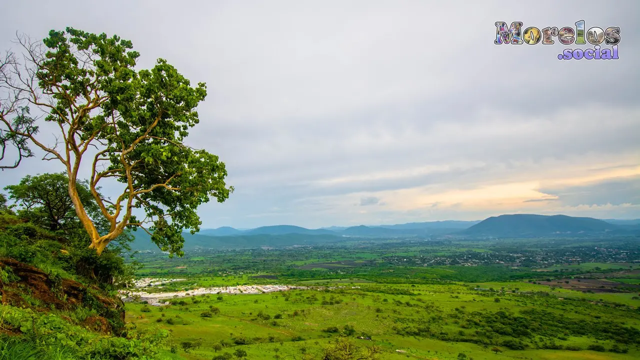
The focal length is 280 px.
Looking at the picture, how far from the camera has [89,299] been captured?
42.9 ft

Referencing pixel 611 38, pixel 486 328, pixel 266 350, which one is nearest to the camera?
pixel 611 38

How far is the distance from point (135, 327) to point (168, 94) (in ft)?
39.4

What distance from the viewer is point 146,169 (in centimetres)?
1695

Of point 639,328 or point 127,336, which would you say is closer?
point 127,336

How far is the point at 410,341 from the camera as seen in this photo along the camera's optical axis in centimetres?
5478

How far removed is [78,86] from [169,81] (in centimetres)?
495

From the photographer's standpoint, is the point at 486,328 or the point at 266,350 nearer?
the point at 266,350

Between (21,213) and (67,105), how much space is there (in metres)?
12.7

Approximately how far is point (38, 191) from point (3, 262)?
16.7 meters

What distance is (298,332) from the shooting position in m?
56.7

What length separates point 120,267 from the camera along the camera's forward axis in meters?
16.6

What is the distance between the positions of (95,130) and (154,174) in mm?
3670

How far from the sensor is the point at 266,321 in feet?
202

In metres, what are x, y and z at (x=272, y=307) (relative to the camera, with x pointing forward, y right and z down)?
(76.44, -12.73, 34.27)

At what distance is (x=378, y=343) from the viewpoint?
51219 mm

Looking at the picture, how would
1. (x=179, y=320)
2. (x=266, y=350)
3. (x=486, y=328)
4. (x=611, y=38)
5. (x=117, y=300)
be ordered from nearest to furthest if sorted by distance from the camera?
1. (x=117, y=300)
2. (x=611, y=38)
3. (x=266, y=350)
4. (x=179, y=320)
5. (x=486, y=328)

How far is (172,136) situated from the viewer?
17.2 meters

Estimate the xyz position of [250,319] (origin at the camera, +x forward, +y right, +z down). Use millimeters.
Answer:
(63156, -15523, 31101)

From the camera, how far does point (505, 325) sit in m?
70.9

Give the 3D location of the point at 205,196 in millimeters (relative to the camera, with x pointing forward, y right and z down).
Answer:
(16703, -6754, 986)

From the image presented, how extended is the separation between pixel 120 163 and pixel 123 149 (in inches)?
69.9

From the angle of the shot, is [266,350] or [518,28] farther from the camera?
[266,350]
